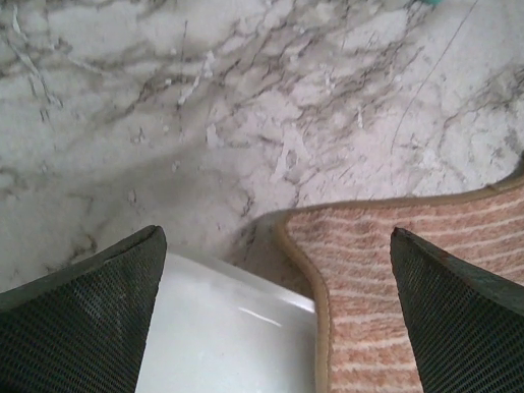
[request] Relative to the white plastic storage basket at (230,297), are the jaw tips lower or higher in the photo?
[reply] higher
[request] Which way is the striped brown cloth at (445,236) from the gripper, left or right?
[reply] right
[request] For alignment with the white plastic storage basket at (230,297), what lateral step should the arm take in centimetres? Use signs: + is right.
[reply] -2.5
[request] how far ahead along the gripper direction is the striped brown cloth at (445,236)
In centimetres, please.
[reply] 8.0
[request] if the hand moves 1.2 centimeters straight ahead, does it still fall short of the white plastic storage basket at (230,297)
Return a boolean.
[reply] true
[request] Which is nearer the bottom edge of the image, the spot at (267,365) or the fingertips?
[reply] the spot at (267,365)
